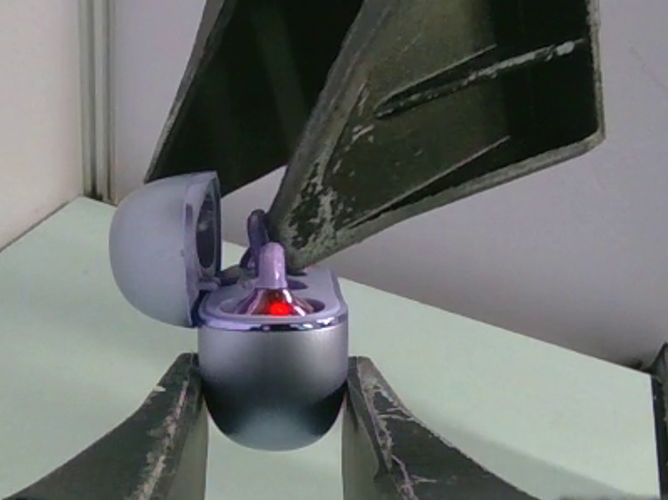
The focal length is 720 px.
(1) What's the depth of the purple charging case seen at <277, 373> in this frame? [meters] A rough figure will do.
Solution: Roughly 0.12 metres.
(2) distance from camera to point <134, 144>? [meters] A rough figure will do.
Solution: Roughly 0.92 metres.
(3) Please compare point <650, 357> and point <362, 201> and say which is nearer to the camera.
Solution: Point <362, 201>.
(4) How far is point <601, 482> beyond point <409, 139> as seen from the camera? [meters] A rough figure will do.
Solution: Roughly 0.49 metres.
